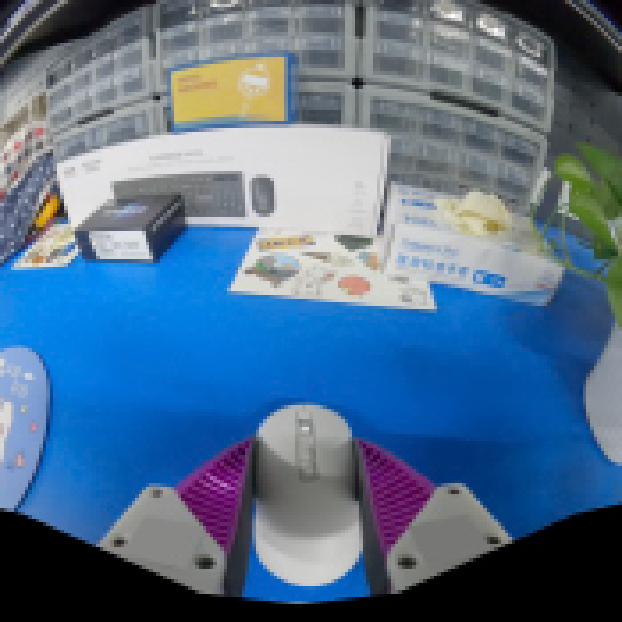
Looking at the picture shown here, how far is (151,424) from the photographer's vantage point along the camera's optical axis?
197 millimetres

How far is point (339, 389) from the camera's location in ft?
0.75

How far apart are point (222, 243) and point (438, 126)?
0.32 m

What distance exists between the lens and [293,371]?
0.783 feet

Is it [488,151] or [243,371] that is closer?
[243,371]

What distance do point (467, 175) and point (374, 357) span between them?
303 millimetres

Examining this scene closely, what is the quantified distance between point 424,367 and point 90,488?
0.28m

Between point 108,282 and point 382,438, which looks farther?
point 108,282

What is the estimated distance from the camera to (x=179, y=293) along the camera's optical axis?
1.000 feet

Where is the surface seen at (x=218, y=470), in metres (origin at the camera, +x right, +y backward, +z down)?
(-0.038, -0.112, 0.066)

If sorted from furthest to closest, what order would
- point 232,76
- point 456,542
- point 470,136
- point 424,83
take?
point 470,136 > point 424,83 > point 232,76 > point 456,542

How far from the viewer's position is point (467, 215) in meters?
0.28

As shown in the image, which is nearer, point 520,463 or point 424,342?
point 520,463

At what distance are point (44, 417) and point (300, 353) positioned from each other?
240mm

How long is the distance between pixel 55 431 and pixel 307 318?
0.25 metres

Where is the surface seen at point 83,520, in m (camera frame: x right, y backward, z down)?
(-0.158, -0.130, 0.146)

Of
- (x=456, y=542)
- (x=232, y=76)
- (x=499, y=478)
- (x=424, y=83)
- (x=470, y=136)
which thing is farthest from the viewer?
(x=470, y=136)

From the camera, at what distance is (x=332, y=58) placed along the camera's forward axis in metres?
0.28

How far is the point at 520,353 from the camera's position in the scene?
25.4 centimetres

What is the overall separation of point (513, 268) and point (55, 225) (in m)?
0.79

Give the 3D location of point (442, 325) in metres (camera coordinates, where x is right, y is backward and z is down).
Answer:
(0.126, -0.280, 0.013)

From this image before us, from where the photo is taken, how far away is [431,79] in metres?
0.28

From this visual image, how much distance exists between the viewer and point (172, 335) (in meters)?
0.26
